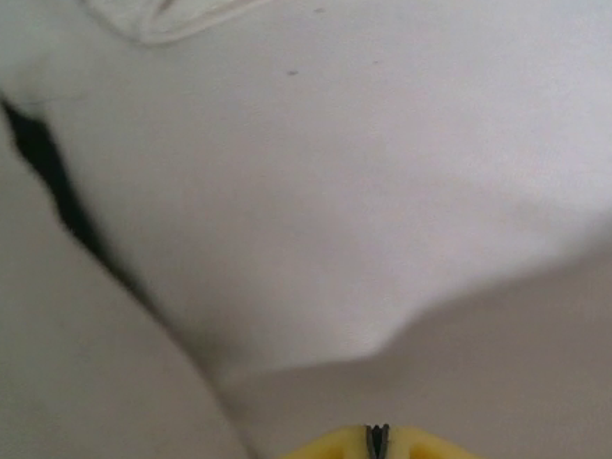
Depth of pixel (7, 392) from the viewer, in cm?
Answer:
Its depth is about 13.3 cm.
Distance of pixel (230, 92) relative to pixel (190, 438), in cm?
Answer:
It comes to 8.6 cm.
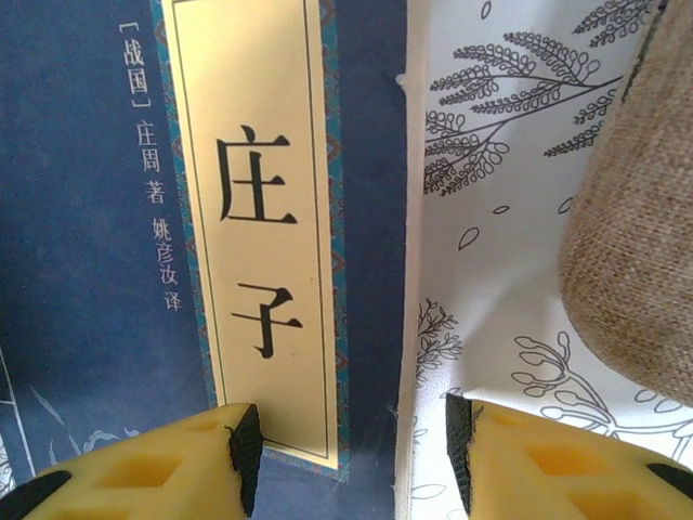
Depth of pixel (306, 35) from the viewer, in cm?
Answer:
Its depth is about 6.5 cm.
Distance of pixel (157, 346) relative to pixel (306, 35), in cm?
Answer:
It comes to 7.4 cm.
